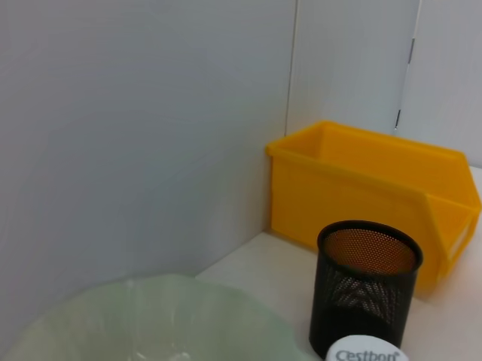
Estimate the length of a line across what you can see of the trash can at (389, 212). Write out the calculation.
True size ≈ 24.1 cm
Edges: (269, 184), (474, 232)
Size in the image = √((474 - 269)² + (232 - 184)²) = 211 px
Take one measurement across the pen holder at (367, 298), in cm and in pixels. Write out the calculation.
True size ≈ 7.6 cm
Edges: (315, 287), (412, 295)
Size in the image = √((412 - 315)² + (295 - 287)²) = 97 px
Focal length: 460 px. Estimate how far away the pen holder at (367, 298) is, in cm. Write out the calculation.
Depth = focal length × true size / size in the image = 460 × 7.6 / 97 = 36.0 cm
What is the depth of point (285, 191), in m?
0.546
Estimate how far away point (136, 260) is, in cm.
41.9
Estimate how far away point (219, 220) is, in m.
0.506
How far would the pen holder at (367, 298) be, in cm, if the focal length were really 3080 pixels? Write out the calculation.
Depth = focal length × true size / size in the image = 3080 × 7.6 / 97 = 241.3 cm
